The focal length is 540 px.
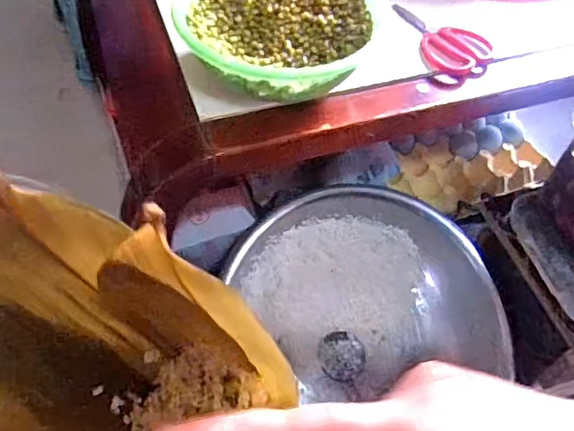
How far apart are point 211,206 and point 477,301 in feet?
1.34

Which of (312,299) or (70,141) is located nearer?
(312,299)

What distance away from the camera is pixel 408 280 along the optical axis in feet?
2.77

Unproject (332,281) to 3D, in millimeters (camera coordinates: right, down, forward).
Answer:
(68, 97, 810)

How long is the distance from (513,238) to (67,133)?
108.0cm

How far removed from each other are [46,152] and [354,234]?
84.0 cm

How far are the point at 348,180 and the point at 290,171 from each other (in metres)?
0.10

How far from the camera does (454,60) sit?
23.77 inches

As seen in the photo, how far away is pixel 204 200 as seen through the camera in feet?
2.71

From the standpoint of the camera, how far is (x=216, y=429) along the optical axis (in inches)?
7.04

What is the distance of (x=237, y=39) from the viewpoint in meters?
0.55

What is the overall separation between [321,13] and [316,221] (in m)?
0.34

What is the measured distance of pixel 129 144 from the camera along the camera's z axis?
0.60 m

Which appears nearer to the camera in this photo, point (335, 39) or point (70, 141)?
point (335, 39)

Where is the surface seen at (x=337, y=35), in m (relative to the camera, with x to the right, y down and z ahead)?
(0.052, -0.185, 0.544)

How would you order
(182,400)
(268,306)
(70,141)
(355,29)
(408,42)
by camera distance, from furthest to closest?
1. (70,141)
2. (268,306)
3. (408,42)
4. (355,29)
5. (182,400)

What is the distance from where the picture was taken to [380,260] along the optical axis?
835 mm

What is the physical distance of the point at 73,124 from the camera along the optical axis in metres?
1.34

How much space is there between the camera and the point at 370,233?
0.83 m

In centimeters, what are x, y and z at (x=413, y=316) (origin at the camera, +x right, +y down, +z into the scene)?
(19.5, 15.5, 84.9)

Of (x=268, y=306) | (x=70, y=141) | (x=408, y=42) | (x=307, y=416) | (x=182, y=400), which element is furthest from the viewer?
(x=70, y=141)

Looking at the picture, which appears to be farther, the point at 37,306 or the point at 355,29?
the point at 355,29

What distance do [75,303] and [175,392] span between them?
0.336ft
